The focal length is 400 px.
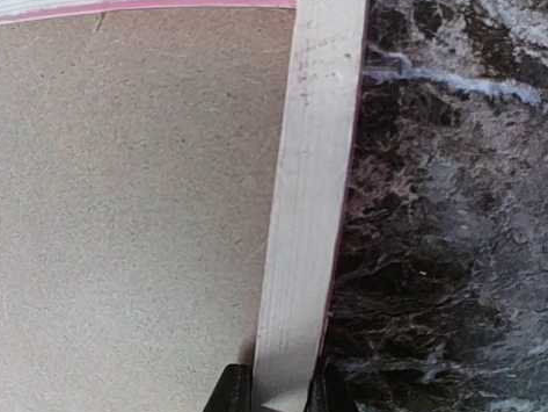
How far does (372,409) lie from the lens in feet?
0.342

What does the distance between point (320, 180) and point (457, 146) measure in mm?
35

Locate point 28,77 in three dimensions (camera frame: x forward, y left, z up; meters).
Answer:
(0.106, 0.079, 0.040)

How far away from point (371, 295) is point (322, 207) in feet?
0.097

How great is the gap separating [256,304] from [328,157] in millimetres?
41

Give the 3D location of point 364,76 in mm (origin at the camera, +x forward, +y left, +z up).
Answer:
(92, -22, 31)

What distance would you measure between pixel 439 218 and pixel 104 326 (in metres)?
0.100

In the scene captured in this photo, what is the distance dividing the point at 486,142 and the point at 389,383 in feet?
0.229

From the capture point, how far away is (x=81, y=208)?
0.106 metres

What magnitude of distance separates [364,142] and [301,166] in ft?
0.059

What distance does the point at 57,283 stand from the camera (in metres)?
0.113

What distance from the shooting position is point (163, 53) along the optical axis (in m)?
0.095

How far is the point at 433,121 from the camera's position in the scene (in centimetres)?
8.9

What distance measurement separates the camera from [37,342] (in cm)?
12.0

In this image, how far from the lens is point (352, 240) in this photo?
0.098 meters

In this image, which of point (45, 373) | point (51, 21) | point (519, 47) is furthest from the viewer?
point (45, 373)

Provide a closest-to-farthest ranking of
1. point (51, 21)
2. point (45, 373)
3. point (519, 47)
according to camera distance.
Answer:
point (519, 47) → point (51, 21) → point (45, 373)

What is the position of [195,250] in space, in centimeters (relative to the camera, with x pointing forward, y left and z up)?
(10.0, 2.0, -1.1)

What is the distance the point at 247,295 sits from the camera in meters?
0.099

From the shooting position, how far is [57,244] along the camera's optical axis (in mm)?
110

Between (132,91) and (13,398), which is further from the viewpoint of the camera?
(13,398)

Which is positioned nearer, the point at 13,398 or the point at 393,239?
the point at 393,239

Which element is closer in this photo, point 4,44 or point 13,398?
point 4,44
